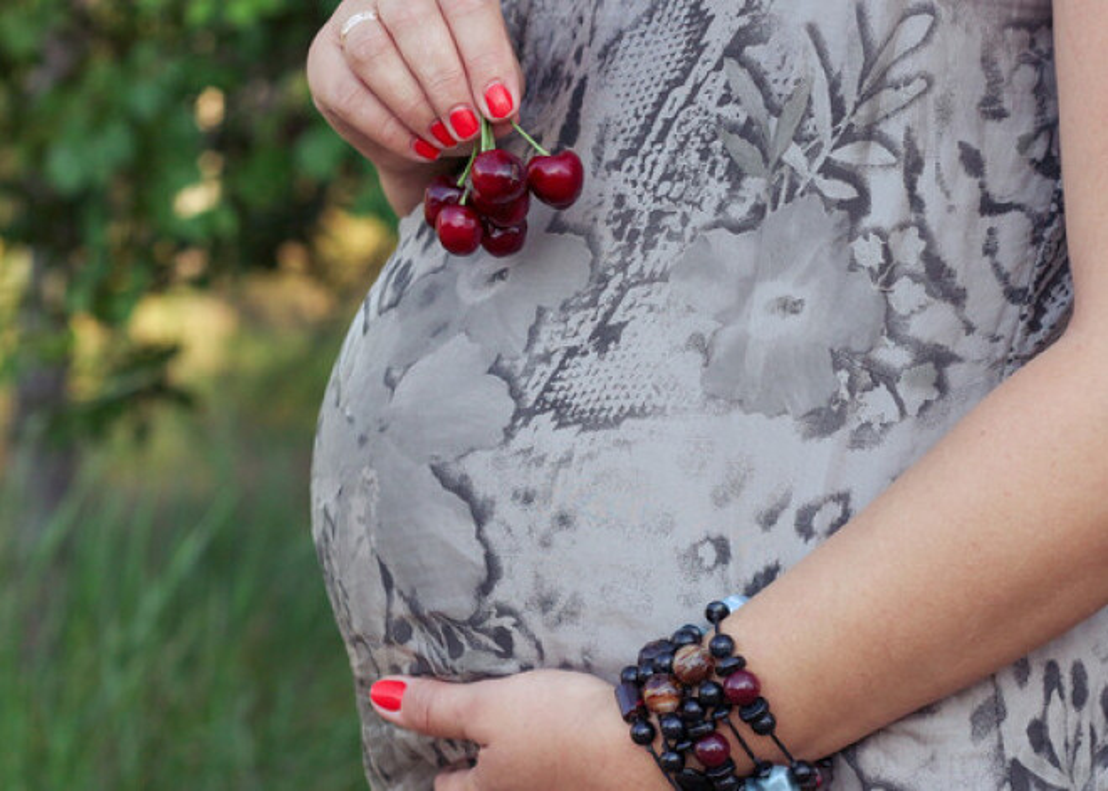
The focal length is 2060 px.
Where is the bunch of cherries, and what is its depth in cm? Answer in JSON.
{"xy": [499, 195], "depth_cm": 81.3}
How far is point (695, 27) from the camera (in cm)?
80.5
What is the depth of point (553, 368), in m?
0.814
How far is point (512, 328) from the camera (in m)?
0.836
